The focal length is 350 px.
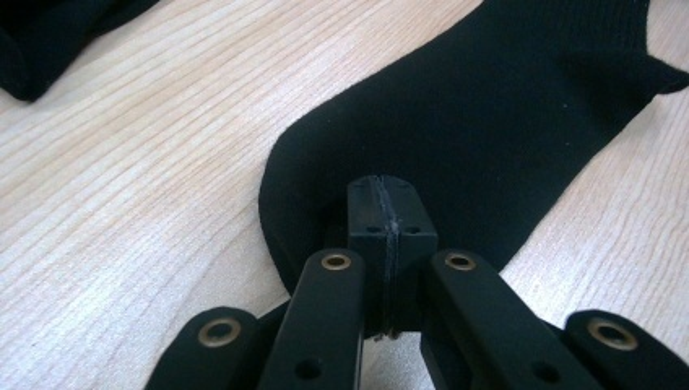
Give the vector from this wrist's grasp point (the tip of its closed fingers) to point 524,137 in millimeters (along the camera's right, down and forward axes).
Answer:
(53, -28, 9)

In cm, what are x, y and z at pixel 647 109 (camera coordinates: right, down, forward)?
(12.9, -3.7, 14.9)

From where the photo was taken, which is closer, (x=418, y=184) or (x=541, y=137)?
(x=418, y=184)

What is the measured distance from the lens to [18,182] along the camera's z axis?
11.1 cm

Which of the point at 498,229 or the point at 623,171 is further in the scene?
the point at 623,171

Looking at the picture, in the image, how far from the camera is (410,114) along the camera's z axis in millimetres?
129

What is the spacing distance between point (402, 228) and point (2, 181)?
4.97 inches

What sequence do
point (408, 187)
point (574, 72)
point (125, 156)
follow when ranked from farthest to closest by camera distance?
point (574, 72)
point (125, 156)
point (408, 187)

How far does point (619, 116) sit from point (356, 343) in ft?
0.504

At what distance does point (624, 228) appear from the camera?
0.397ft

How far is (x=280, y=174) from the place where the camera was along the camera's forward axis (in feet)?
0.343

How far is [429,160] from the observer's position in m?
0.113

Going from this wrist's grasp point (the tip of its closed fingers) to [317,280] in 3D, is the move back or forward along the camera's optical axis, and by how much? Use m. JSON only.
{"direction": "back", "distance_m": 0.047}

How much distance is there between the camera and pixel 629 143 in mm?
140

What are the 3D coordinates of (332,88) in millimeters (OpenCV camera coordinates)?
(-5, -43, 140)

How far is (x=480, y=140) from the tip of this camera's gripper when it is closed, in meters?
0.045

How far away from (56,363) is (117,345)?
0.048 ft

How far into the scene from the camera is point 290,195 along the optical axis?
0.099 metres

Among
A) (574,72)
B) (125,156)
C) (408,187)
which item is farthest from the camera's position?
(574,72)

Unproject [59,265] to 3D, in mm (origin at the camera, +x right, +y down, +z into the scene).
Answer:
(-82, 20, 101)

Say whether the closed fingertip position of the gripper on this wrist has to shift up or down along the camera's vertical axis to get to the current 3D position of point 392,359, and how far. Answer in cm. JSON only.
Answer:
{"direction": "down", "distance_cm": 3.3}

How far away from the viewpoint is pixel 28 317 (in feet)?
0.307

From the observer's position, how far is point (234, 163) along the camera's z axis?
12.1 cm

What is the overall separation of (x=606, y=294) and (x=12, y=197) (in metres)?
0.188

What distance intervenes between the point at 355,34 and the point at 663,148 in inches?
5.31

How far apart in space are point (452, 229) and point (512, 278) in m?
0.027
